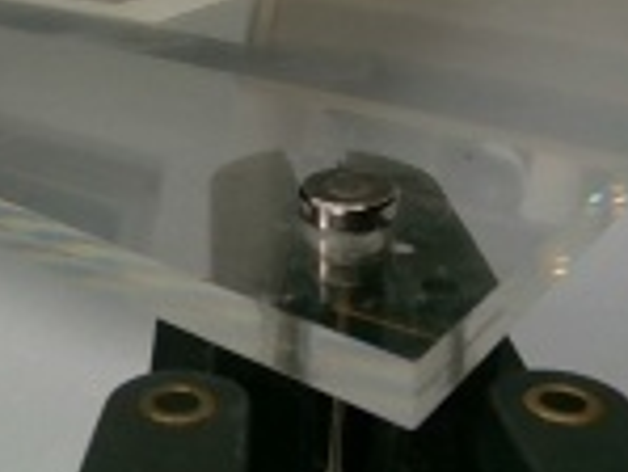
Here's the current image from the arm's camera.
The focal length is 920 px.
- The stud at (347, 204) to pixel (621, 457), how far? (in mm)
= 31
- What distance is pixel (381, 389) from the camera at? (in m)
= 0.069
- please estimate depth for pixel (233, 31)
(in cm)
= 18.4
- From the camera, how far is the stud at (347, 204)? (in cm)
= 8.3
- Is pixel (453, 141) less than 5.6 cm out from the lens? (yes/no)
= No
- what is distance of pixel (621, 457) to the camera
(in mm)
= 67
